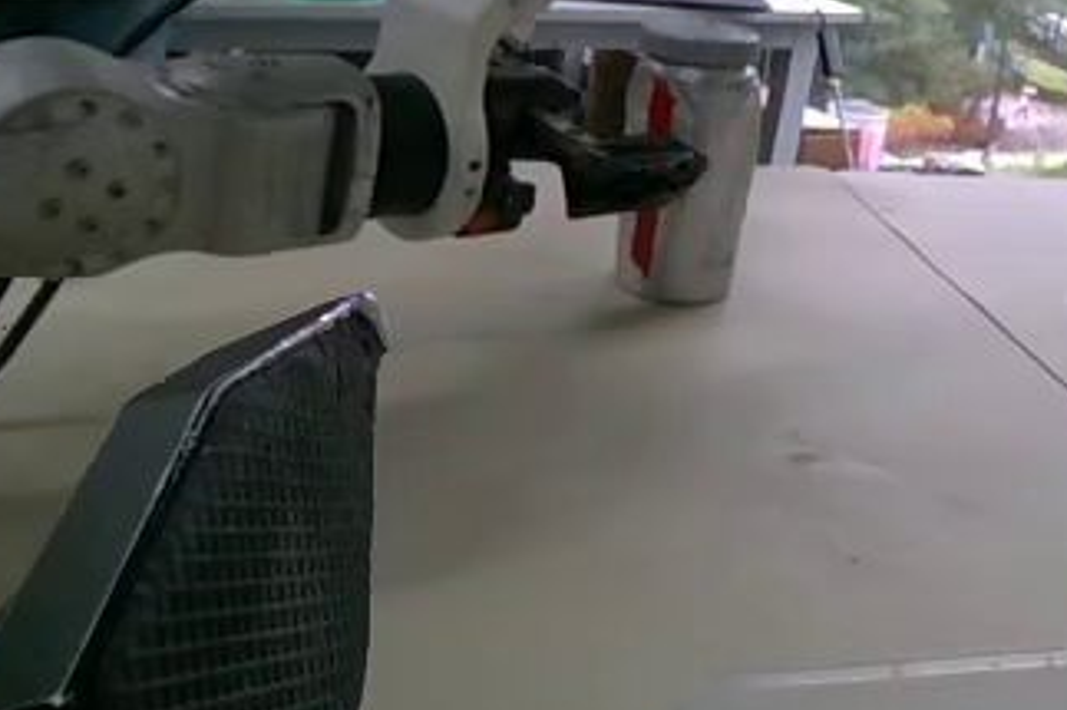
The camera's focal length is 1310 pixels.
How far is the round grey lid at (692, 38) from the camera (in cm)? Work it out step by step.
Actual size ≈ 4.6 cm
Endpoints: (641, 33), (756, 46)
Apparent size = √((756 − 641)² + (46 − 33)²) = 116 px
Depth = focal length × actual size / apparent size = 1310 × 4.6 / 116 = 51.9 cm
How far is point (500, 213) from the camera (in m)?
0.44
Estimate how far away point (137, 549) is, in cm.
6.7
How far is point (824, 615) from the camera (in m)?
0.34
